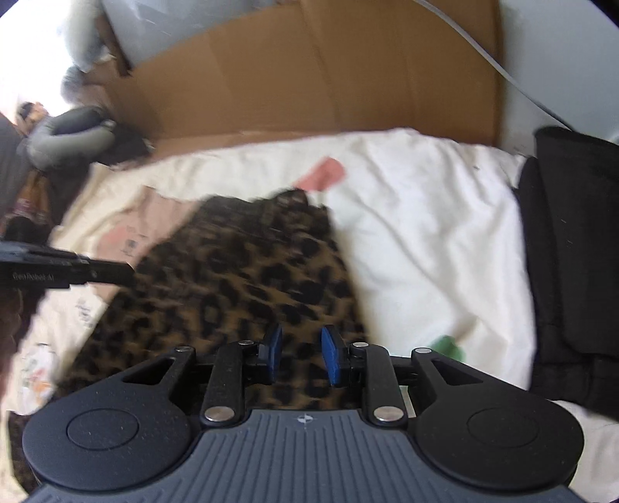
Q: From the camera, how far is the point at (235, 432)?
A: ~2.0 inches
Q: At what distance from the camera does the garment at (240, 279) appear?
A: ~8.2 inches
Q: Quick one: the point at (373, 260) nearer the lens than the point at (360, 52)?
A: yes
Q: Which is at a greater distance from the camera, the point at (363, 116) or the point at (485, 122)?
A: the point at (363, 116)
Q: Work out how far the point at (442, 338) is from the camera's viewpoint.
A: ~6.4 inches
